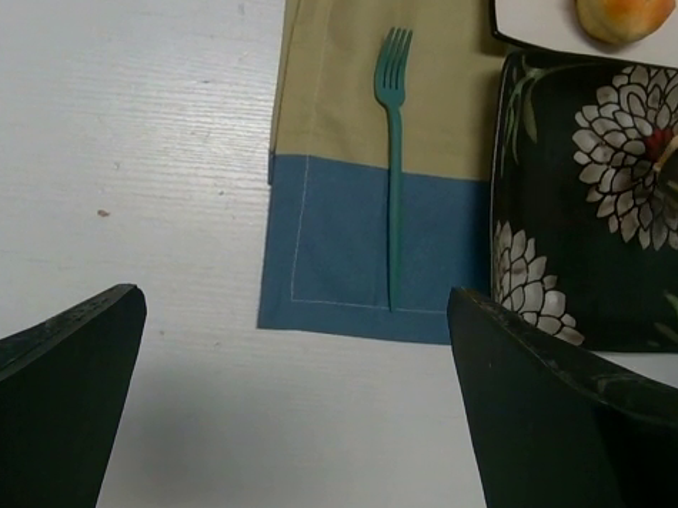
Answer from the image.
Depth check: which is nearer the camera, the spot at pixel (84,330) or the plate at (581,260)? Of the spot at pixel (84,330) and the plate at (581,260), the lower depth value goes to the spot at pixel (84,330).
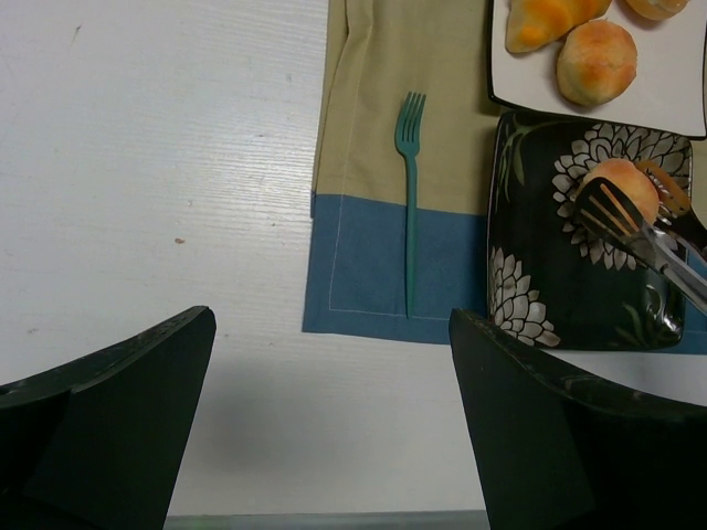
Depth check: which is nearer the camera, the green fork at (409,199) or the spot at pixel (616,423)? Of the green fork at (409,199) and the spot at pixel (616,423), the lower depth value goes to the spot at pixel (616,423).
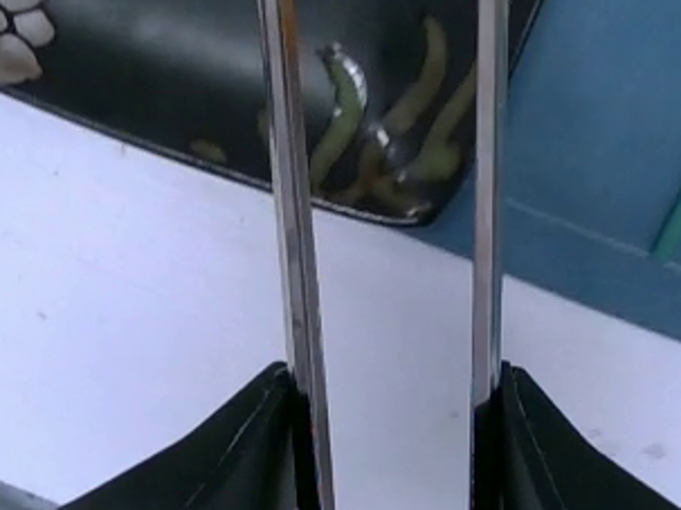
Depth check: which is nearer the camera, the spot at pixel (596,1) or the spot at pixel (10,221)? Of the spot at pixel (596,1) and the spot at pixel (10,221), the lower depth value goes to the spot at pixel (596,1).
